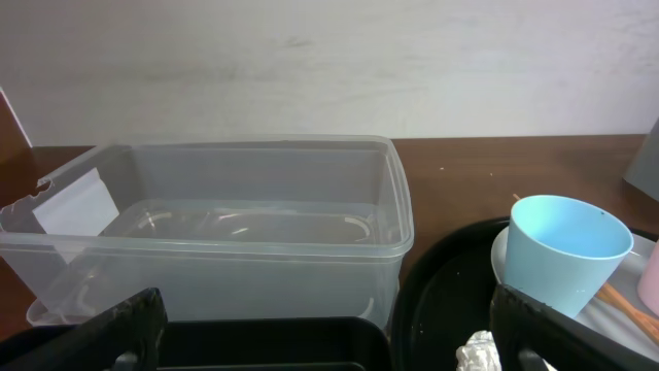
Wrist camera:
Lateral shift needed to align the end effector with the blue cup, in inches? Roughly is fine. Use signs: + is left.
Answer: -8
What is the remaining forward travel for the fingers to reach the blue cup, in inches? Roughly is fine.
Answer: 6
